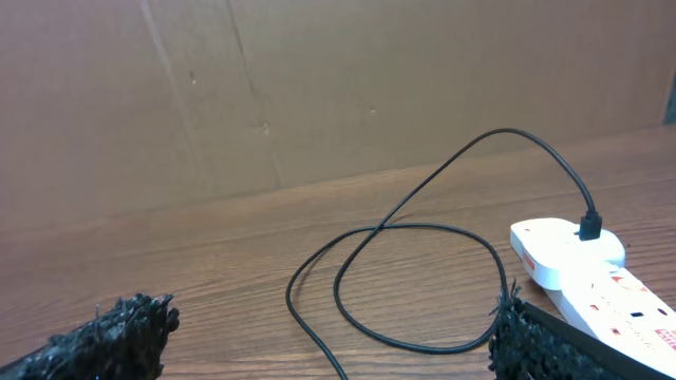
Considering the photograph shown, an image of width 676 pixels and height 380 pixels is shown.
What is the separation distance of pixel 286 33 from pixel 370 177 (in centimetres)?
28.0

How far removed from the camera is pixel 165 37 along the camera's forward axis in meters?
0.568

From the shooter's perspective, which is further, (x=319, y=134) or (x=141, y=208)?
(x=141, y=208)

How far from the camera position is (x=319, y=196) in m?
0.595

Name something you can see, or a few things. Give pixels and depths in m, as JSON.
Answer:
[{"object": "strip", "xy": [576, 265], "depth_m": 0.270}]

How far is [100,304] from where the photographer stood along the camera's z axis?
44.4 centimetres

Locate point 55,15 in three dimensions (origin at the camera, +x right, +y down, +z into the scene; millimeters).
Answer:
(-465, -288, 565)

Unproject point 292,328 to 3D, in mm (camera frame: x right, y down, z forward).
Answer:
(-43, 140, 340)

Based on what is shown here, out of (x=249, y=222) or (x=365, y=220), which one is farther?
(x=249, y=222)

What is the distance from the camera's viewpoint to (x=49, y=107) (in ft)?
2.073

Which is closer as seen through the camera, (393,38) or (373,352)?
(373,352)

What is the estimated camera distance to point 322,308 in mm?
355

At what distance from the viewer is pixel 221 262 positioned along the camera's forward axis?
474 millimetres

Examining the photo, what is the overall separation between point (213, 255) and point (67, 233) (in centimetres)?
41.5

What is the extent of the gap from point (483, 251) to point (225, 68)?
49.0 cm

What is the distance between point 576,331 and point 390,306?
281 mm

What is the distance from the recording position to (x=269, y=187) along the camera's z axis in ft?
2.192

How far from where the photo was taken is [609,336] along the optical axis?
239 millimetres
